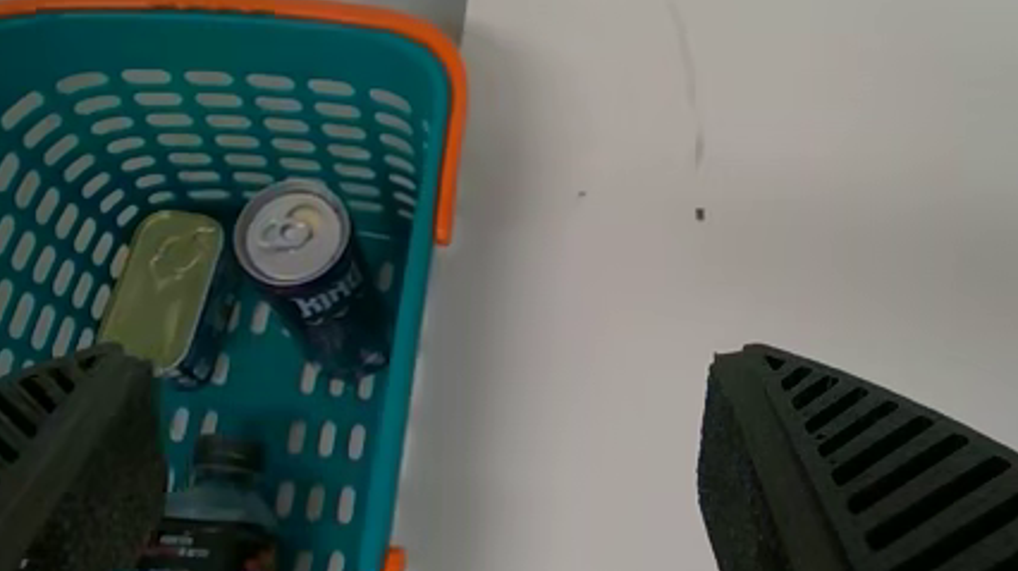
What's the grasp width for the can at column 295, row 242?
Maybe 4.9cm.
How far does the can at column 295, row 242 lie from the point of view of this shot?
Roughly 44.2cm from the viewpoint.
